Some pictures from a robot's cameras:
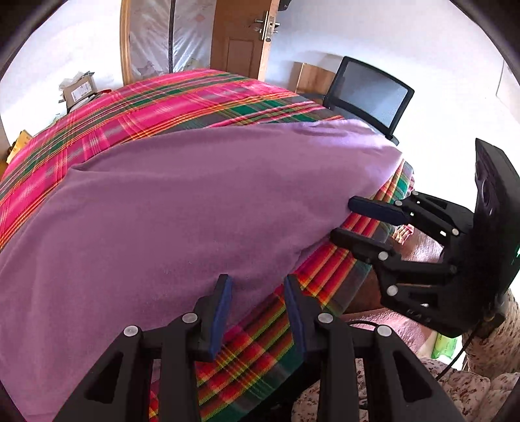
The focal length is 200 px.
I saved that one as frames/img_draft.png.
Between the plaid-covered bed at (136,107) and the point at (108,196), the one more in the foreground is the point at (108,196).
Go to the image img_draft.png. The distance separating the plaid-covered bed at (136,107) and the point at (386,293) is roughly 46.1 cm.
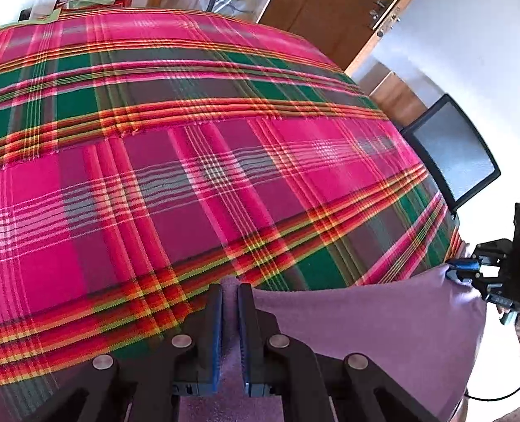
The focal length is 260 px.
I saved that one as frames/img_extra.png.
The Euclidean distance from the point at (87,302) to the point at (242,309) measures 7.6 cm.
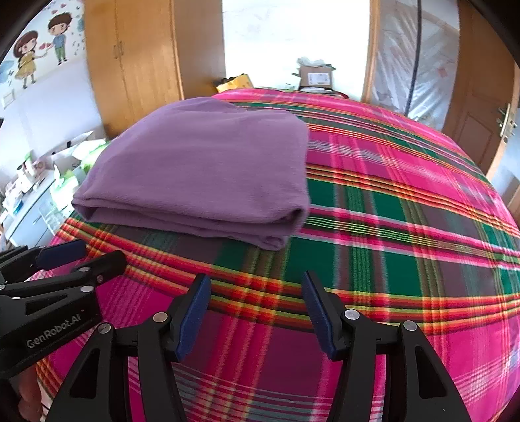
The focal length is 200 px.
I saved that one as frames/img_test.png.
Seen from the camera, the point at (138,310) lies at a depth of 10.7 cm.
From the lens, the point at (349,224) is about 15.5 cm away.
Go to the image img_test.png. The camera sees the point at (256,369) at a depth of 8.4 cm.
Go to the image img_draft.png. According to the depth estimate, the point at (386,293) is 10.2 cm from the camera.
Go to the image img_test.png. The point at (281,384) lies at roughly 7.8 cm from the camera.
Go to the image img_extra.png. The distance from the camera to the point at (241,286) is 11.6 cm.
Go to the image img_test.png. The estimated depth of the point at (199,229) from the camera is 14.1 cm.
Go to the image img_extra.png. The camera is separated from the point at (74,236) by 10.8 cm.
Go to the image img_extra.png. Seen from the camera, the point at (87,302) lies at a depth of 9.7 cm.
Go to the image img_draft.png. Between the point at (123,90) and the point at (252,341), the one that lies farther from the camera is the point at (123,90).
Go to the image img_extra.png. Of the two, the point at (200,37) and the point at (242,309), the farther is the point at (200,37).
